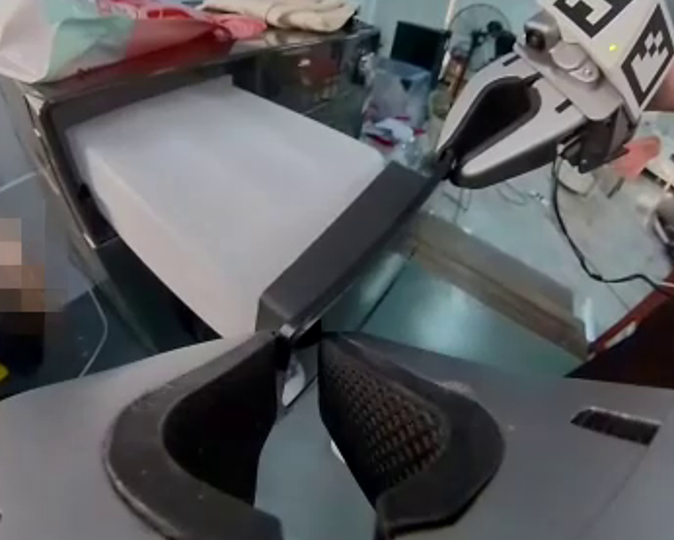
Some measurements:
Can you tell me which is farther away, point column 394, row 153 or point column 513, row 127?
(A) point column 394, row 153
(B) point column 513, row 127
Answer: (A)
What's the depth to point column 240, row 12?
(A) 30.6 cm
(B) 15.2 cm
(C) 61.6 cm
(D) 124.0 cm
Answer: (A)
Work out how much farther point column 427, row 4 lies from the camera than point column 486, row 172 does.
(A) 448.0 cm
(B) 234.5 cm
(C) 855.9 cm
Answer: (B)
